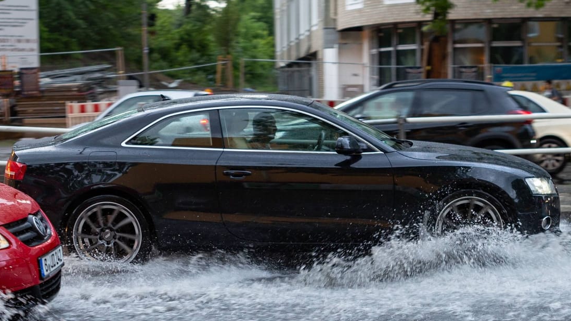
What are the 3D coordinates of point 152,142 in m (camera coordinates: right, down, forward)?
(-1.13, -0.16, 7.55)

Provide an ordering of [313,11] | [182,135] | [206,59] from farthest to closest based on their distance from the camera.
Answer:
[206,59]
[313,11]
[182,135]

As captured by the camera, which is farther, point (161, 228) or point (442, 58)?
point (442, 58)

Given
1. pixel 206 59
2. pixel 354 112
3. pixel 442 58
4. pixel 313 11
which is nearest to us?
pixel 354 112

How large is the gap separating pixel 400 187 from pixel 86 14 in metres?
40.0

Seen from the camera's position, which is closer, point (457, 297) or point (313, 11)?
point (457, 297)

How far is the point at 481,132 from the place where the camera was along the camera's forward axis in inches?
513

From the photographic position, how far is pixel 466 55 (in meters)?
33.0

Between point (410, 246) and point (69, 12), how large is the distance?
1550 inches

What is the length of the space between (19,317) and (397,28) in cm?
2913

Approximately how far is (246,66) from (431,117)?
17306 millimetres

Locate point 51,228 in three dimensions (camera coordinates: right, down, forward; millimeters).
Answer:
(-1531, 450, 5812)

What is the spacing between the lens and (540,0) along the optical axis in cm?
2076

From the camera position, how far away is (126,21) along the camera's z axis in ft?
151

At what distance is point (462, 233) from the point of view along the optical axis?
7380mm

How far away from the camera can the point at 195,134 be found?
7.54 m

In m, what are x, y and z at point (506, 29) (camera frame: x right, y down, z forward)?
(7.81, -4.64, 32.72)

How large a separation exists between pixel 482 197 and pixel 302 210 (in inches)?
57.5

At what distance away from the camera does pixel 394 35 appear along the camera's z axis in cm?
3333

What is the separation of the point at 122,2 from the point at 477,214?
40209mm

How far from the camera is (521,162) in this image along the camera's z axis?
25.6ft

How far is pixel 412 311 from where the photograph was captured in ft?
19.7

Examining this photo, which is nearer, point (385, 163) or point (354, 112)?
point (385, 163)
